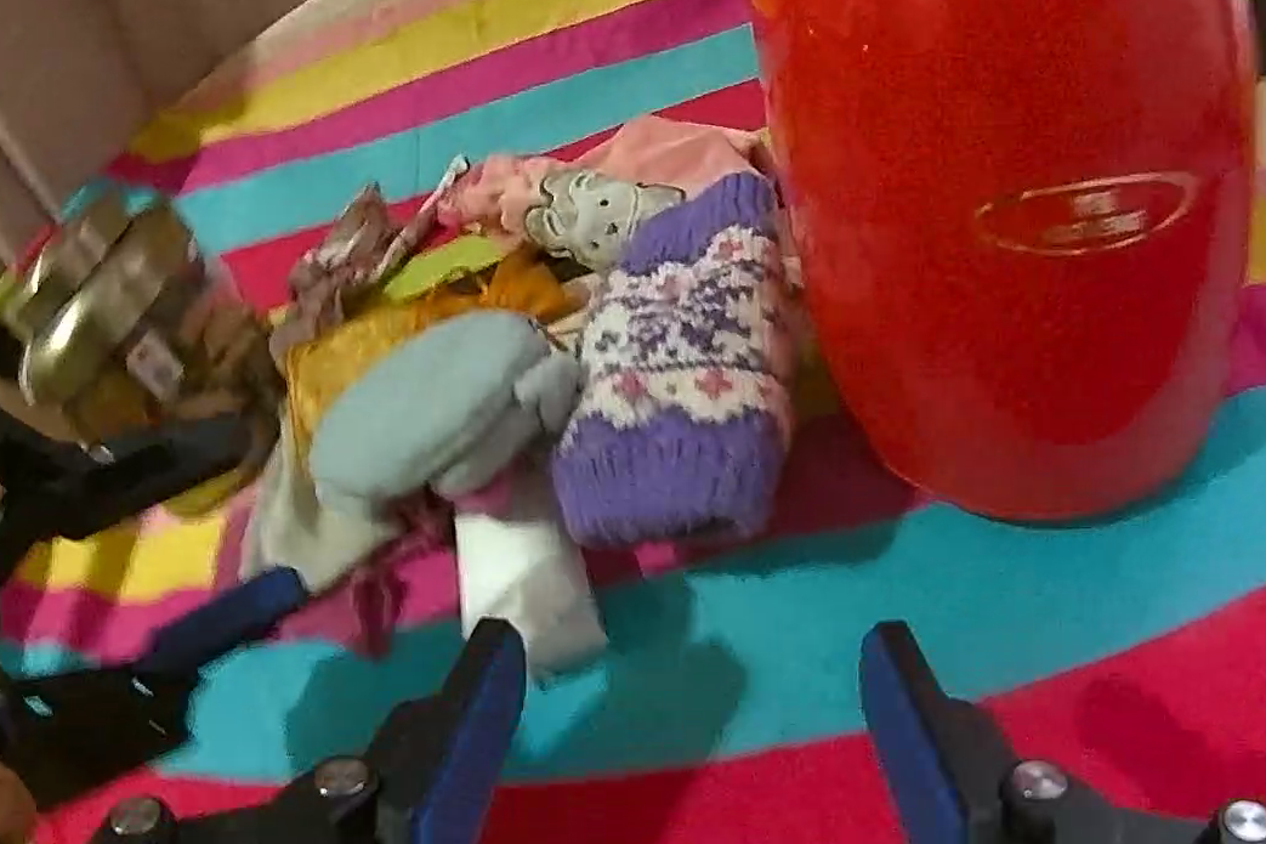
how wide is the small patterned cloth @ 680,434, more than 2.9 centimetres? True or false? -> True.
Could you estimate how far the small patterned cloth @ 680,434 is from the camera, in cm? Reply in plain English. -> 19.6 centimetres, roughly.
